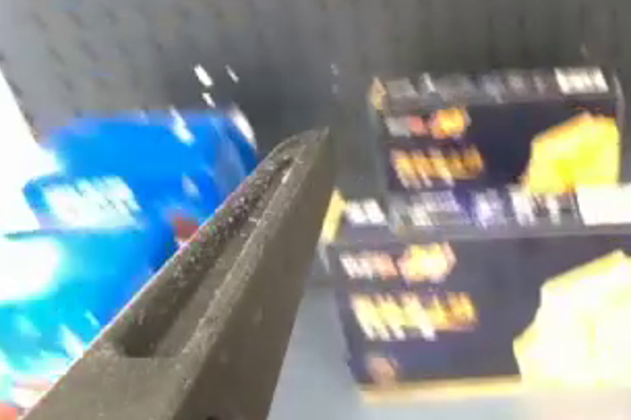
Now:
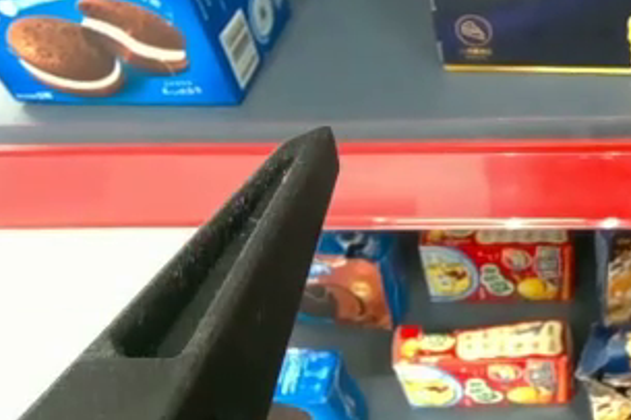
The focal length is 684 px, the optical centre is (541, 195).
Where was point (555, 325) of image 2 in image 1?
out of view
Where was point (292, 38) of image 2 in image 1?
hidden
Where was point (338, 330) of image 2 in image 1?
out of view
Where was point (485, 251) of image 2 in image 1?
out of view
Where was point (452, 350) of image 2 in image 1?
out of view
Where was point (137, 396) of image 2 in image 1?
on the gripper
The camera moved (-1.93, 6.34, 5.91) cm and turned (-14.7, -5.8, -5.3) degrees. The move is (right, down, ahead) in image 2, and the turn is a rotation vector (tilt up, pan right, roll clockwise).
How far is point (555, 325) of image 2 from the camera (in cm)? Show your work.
In image 1: out of view, so can't triangulate
Depth by eye ~ 61.8 cm
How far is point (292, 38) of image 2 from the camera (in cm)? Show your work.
In image 1: hidden, so can't triangulate
Depth by eye ~ 35.7 cm
